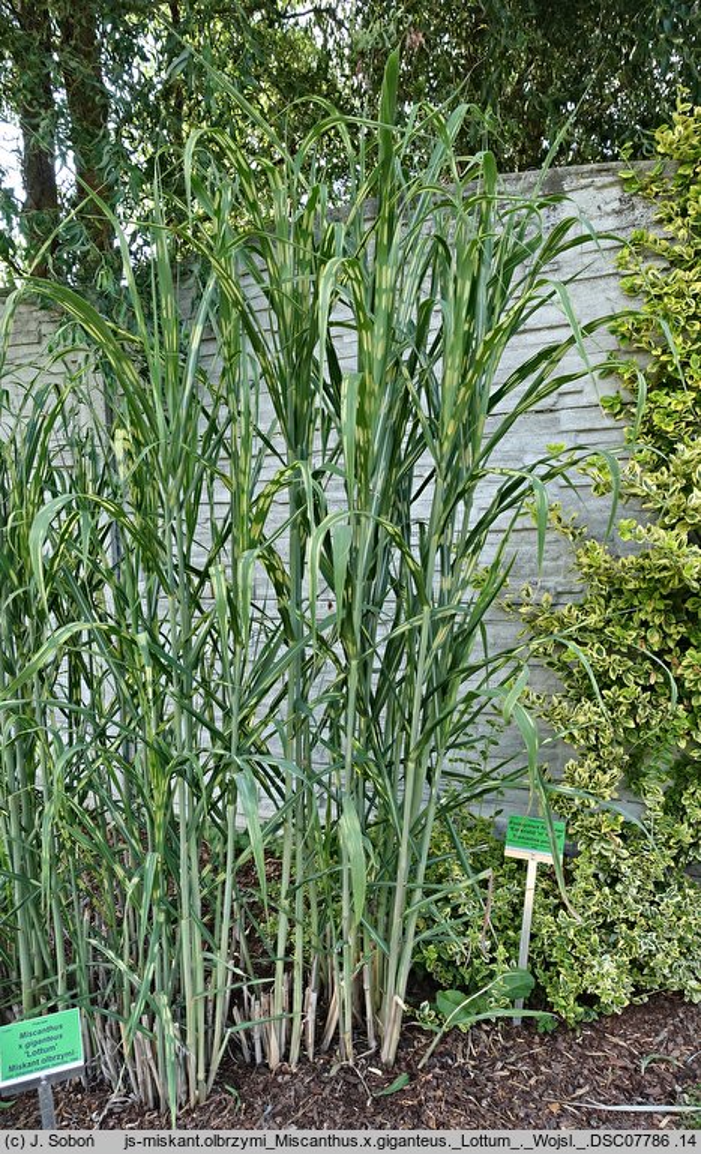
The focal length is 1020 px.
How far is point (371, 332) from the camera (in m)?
1.851
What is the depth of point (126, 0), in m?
3.209
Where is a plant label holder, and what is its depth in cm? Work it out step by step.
Position in the image: (535, 854)
Endpoints: (518, 1025), (535, 818)
Size in pixels = √((535 - 518)² + (1025 - 818)²) = 208 px
Physical size ≈ 49.0 cm
Depth = focal length × physical size / size in pixels = 1020 × 49.0 / 208 = 240.3 cm
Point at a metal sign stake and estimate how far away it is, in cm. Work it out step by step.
Position in the image: (526, 923)
Endpoints: (517, 1024), (533, 854)
Size in pixels = √((533 - 517)² + (1024 - 854)²) = 171 px
Physical size ≈ 39.7 cm
Depth = focal length × physical size / size in pixels = 1020 × 39.7 / 171 = 236.8 cm
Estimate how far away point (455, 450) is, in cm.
196.8
